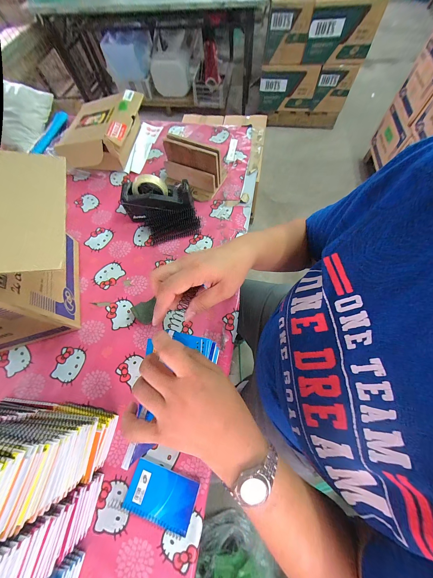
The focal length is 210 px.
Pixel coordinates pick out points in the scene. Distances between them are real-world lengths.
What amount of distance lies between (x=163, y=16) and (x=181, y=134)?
141.1cm

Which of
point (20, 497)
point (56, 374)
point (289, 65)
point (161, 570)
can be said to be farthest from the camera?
point (289, 65)

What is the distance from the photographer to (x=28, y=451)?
0.256 meters

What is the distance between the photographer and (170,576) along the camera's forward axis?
0.363 meters

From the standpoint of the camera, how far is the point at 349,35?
4.897 feet

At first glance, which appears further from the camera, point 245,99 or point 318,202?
point 245,99

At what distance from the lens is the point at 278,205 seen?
5.159ft

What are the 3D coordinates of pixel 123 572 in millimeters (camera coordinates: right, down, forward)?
(-167, 506, 372)

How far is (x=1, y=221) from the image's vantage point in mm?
444

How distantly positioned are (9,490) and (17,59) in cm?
250.7

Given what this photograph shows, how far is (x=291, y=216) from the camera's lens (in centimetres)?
157.2

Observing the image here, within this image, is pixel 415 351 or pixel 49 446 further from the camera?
pixel 49 446

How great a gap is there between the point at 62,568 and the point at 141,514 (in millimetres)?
130

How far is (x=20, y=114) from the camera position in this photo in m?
1.217

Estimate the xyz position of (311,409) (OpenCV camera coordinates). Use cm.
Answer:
(10.9, 13.9, 24.0)

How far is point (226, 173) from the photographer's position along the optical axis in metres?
0.734

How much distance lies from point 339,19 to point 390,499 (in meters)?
2.479

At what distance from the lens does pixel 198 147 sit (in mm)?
601

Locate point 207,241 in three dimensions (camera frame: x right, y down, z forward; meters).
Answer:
(-0.027, -0.143, 0.630)

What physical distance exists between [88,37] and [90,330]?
2.531 metres

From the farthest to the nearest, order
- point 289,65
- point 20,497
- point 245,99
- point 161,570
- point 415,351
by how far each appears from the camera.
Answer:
point 245,99, point 289,65, point 161,570, point 20,497, point 415,351

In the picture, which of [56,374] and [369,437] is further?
[56,374]

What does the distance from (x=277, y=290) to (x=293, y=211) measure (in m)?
1.231
